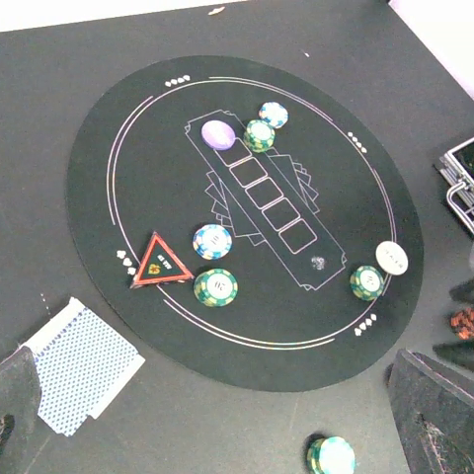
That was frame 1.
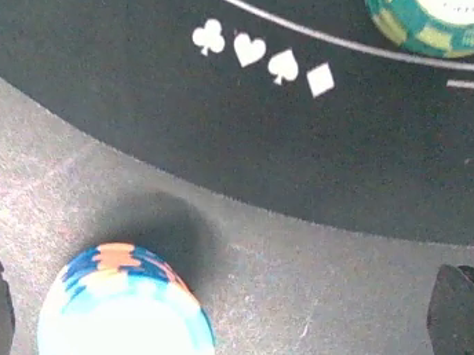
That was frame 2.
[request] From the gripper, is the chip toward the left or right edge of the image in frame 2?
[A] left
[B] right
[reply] [A] left
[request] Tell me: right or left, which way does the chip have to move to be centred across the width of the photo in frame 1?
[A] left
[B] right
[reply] [A] left
